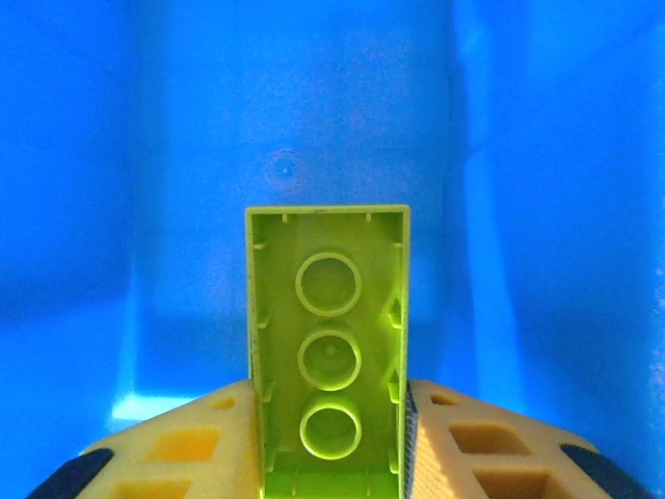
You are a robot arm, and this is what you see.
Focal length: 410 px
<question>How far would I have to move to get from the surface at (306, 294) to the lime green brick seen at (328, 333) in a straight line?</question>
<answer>9mm</answer>
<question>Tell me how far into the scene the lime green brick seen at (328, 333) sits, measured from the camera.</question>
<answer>81mm</answer>
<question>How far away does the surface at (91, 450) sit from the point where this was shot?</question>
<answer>63mm</answer>
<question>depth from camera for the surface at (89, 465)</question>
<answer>59mm</answer>
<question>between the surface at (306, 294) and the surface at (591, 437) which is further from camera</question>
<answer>the surface at (306, 294)</answer>
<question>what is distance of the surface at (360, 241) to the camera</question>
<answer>82mm</answer>
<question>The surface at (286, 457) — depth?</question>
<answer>87mm</answer>
